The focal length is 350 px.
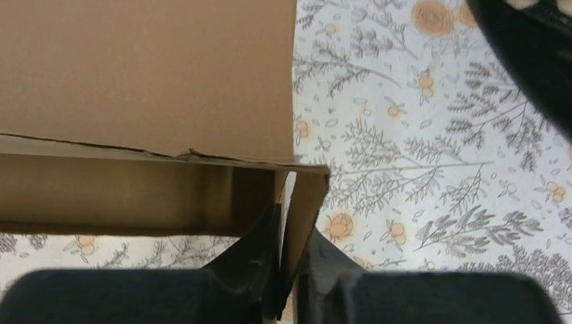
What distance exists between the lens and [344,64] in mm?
298

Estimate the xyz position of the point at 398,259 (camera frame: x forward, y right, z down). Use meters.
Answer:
(0.262, 0.086, 0.074)

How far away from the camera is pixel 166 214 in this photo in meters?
0.247

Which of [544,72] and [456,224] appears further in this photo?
[544,72]

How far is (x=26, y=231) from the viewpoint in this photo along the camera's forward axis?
241 mm

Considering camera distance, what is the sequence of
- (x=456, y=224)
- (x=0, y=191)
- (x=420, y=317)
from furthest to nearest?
(x=456, y=224), (x=0, y=191), (x=420, y=317)

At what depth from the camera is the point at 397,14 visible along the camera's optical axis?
31.6cm

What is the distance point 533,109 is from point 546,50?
0.056 m

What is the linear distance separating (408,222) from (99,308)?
266 mm

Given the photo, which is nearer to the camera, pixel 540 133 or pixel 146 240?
pixel 146 240

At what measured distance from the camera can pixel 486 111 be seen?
0.300m

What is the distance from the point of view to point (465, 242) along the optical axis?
0.887 ft

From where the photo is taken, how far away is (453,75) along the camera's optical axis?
0.306m

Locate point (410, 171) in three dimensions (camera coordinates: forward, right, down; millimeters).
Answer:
(280, 100, 7)

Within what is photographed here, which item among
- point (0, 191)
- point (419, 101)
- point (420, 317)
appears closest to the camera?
point (420, 317)

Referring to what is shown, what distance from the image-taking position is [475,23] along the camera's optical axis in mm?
321

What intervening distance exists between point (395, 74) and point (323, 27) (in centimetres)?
7.5

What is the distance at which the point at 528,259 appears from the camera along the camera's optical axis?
0.891ft

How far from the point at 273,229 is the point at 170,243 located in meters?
0.163

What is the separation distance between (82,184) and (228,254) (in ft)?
0.627

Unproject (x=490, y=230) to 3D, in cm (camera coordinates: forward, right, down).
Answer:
(27.5, 16.3, 5.4)

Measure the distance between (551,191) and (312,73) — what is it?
22.3 centimetres

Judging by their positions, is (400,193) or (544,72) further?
(544,72)
